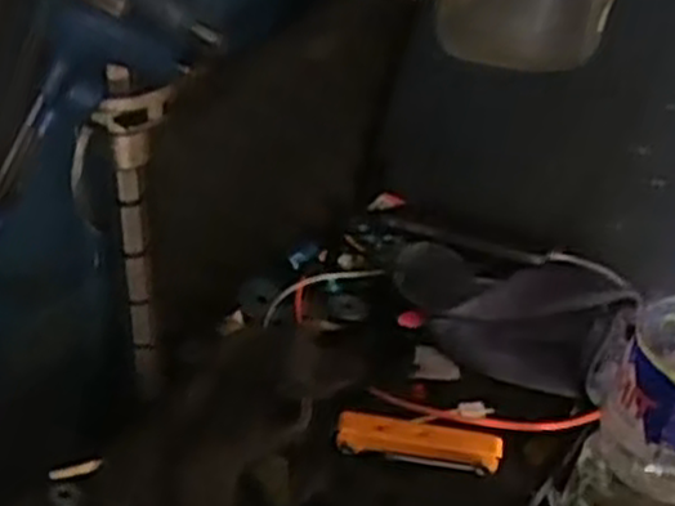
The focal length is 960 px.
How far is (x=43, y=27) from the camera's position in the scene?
1.342 feet

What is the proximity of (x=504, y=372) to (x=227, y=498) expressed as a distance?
24.4 centimetres

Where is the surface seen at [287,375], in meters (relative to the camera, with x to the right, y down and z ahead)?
(-0.034, 0.084, 0.656)

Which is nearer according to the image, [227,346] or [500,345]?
[227,346]

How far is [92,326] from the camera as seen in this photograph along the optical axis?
655 millimetres

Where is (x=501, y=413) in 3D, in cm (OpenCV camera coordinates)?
(11.8, 11.7, 70.5)

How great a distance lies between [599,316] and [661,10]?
0.218 m

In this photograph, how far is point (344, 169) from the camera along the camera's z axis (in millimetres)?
891

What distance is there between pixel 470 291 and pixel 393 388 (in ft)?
0.449

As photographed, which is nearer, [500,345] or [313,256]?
[500,345]

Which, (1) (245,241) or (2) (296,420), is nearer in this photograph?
(2) (296,420)

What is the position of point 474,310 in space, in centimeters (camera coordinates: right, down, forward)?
(10.7, 4.7, 77.7)

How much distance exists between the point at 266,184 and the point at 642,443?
377 mm

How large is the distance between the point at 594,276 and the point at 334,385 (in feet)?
0.849

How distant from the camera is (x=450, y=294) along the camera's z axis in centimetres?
80.8

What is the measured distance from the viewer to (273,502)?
61.2 cm

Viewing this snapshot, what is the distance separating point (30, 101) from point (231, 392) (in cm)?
26.0

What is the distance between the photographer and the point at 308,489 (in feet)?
2.047

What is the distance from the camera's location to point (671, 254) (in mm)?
950

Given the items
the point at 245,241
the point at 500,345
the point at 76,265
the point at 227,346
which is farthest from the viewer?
the point at 245,241

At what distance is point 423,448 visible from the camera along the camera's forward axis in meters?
0.663

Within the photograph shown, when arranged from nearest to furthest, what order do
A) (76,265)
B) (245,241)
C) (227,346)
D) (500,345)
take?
(76,265) < (227,346) < (500,345) < (245,241)

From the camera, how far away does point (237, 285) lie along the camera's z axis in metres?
0.771
